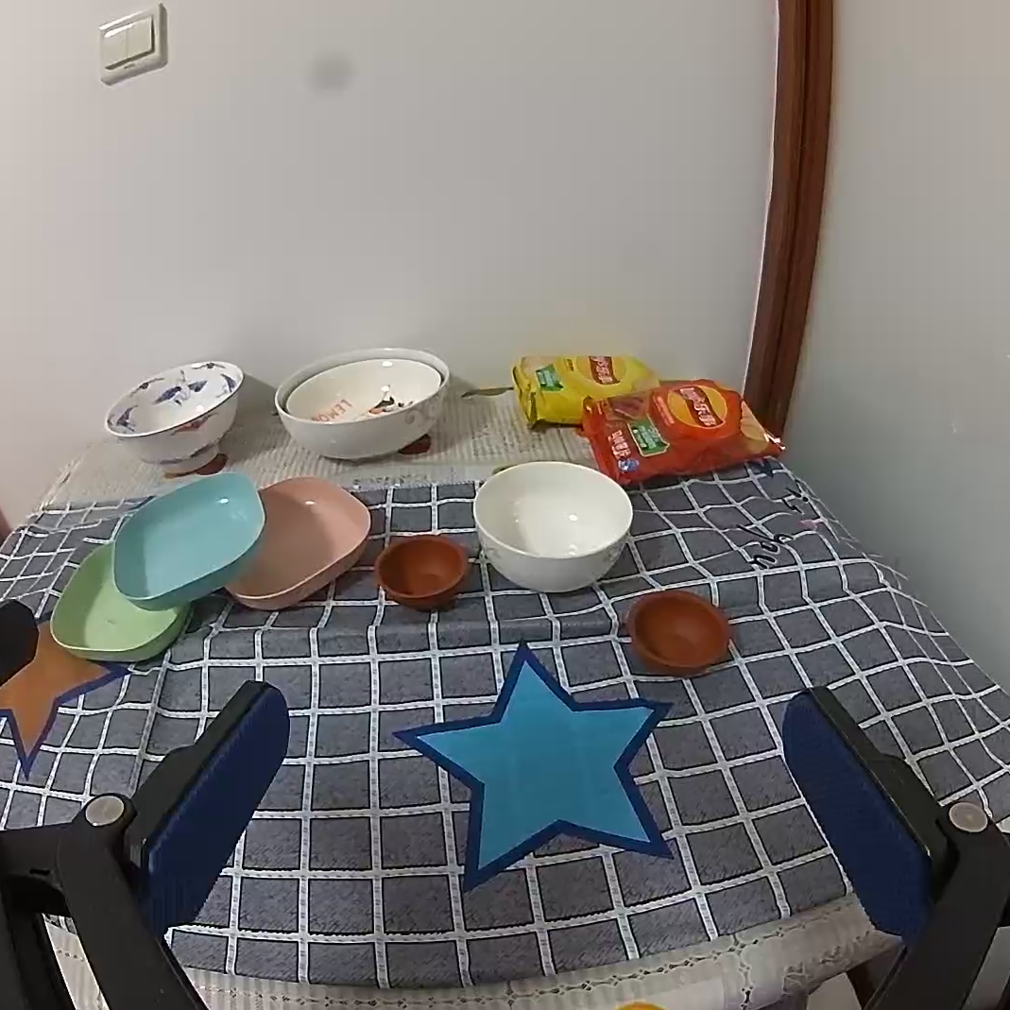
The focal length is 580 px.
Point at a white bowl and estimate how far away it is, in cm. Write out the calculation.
Position in the image: (554, 523)
Edges: (476, 527), (630, 527)
Apparent span = 630 − 476 = 154 px
Actual span ≈ 11.9 cm
Depth = focal length × actual span ÷ apparent span = 580 × 11.9 ÷ 154 = 44.8 cm
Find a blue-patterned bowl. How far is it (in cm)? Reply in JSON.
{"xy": [176, 400], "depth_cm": 63.3}
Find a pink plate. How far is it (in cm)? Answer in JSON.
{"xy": [313, 537], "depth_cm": 49.2}
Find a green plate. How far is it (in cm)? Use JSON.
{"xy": [97, 622], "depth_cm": 39.8}
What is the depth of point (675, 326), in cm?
74.3
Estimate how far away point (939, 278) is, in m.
0.45
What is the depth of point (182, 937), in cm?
21.7
